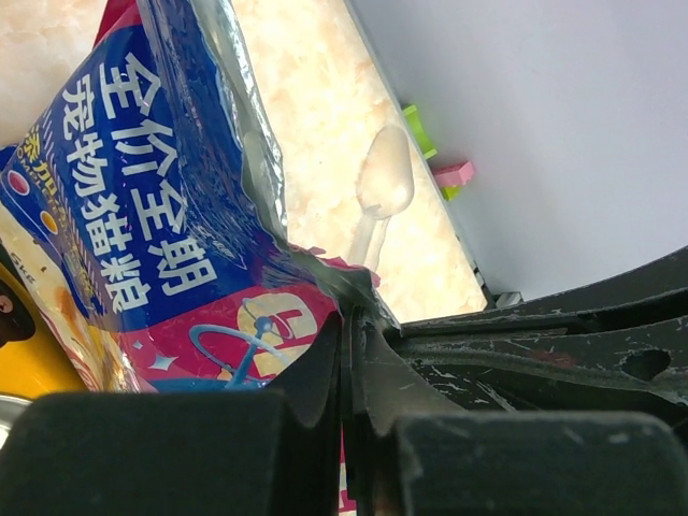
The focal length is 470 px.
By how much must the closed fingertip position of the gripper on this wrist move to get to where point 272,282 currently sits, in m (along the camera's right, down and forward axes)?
(-0.026, -0.011, 0.007)

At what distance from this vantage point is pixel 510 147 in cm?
59.1

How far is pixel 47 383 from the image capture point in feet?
0.97

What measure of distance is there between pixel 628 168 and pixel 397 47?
319 mm

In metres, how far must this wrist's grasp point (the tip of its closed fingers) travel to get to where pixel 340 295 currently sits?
0.01

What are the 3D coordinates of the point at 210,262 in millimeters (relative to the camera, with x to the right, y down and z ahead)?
(-47, 2, 163)

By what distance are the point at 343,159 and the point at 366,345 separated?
43.0 cm

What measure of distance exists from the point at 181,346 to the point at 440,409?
0.449 ft

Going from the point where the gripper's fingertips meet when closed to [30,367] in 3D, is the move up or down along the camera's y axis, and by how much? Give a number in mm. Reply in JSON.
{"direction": "down", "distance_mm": 49}

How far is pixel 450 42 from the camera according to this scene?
561 millimetres

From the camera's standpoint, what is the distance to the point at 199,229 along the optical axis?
15.8 centimetres

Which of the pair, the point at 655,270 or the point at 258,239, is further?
the point at 258,239

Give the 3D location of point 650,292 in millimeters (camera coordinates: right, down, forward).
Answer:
(74, 8, 110)

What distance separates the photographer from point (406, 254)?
576 mm

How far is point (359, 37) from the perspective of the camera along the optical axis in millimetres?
547

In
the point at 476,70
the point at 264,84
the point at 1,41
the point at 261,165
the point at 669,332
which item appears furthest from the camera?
the point at 476,70

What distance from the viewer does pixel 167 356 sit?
187 mm

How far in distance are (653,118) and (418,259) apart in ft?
0.96

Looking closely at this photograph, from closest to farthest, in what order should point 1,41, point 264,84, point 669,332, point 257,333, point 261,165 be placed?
point 669,332
point 261,165
point 257,333
point 1,41
point 264,84

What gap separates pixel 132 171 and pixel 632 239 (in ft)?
1.92

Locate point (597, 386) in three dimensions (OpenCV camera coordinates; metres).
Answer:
(0.056, 0.028, 0.102)

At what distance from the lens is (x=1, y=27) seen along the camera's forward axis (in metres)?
0.33

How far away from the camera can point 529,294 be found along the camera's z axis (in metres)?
0.71

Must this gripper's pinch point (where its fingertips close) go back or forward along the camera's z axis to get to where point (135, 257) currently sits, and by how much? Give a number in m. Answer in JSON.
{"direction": "forward", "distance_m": 0.025}

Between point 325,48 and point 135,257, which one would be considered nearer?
point 135,257

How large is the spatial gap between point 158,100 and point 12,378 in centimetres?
23.0

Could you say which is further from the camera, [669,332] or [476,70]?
[476,70]
